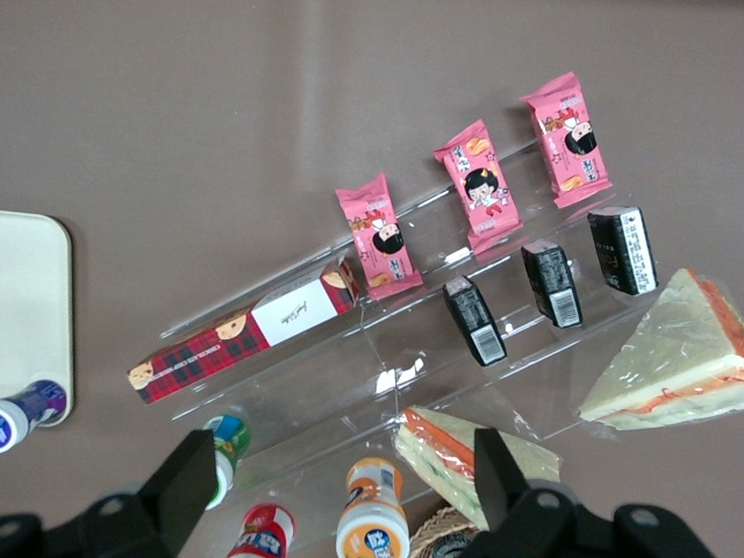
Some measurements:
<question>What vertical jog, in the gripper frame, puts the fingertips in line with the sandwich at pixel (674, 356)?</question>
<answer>0.9 inches down.</answer>
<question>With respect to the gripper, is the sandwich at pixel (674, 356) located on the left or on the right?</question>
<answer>right</answer>
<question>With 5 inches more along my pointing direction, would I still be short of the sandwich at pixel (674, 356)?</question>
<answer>Yes.</answer>
